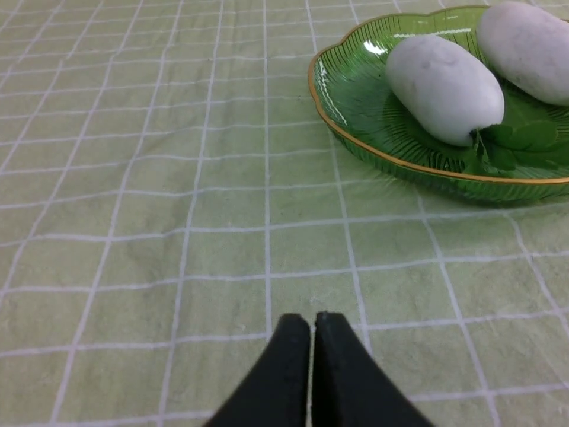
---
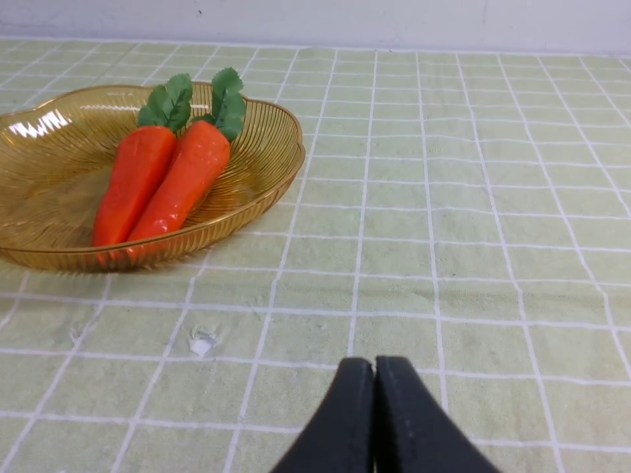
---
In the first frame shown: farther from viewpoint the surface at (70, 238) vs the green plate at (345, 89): the green plate at (345, 89)
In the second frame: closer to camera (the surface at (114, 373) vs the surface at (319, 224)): the surface at (114, 373)
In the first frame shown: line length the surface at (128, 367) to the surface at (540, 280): 21 cm
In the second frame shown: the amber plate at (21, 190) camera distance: 45 cm
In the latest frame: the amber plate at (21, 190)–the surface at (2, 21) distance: 45 cm
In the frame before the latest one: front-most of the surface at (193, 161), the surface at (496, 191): the surface at (496, 191)
